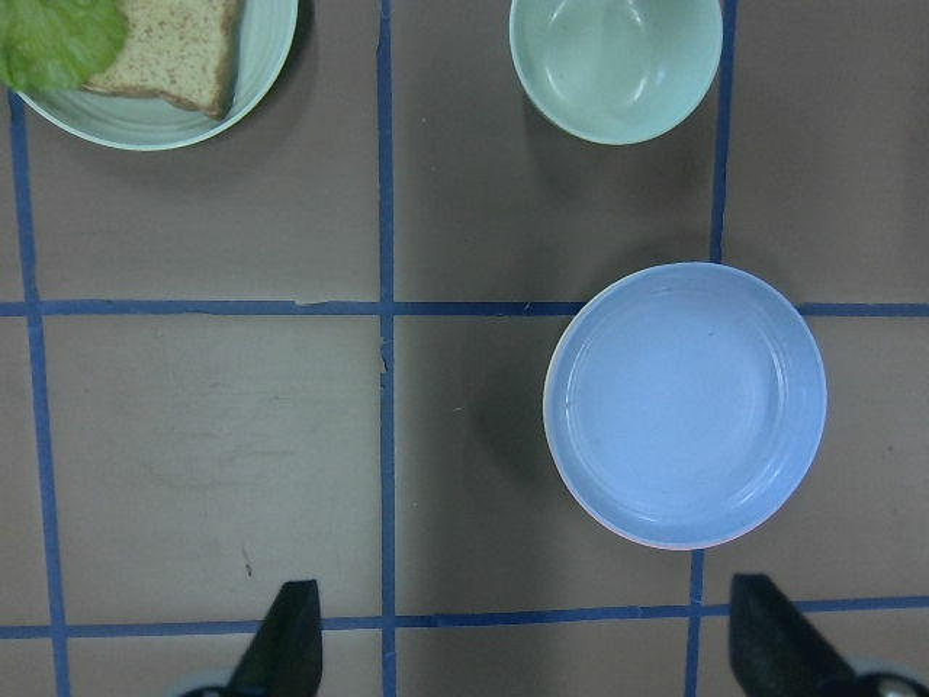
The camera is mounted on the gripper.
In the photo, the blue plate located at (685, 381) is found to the right of the gripper.
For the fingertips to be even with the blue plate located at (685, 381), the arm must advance 35 centimetres.
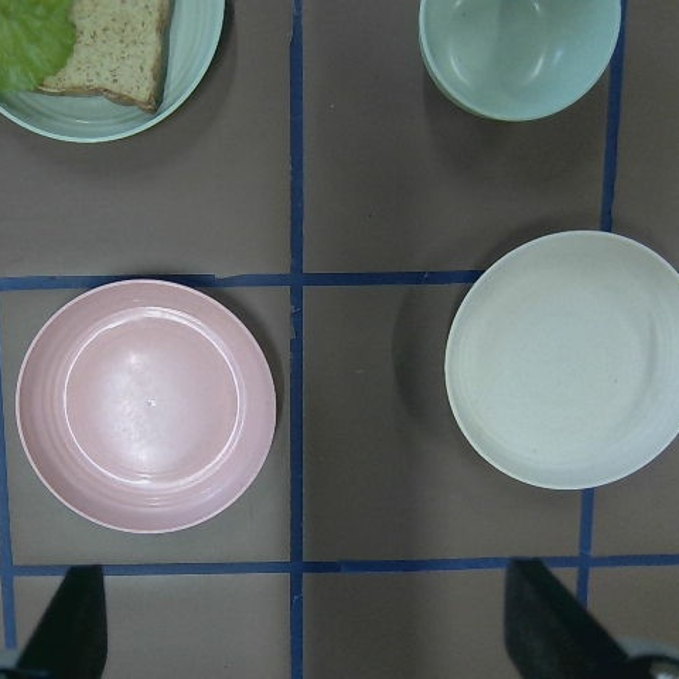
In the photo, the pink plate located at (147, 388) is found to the left of the gripper.
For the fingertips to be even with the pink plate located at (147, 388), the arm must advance 37 centimetres.
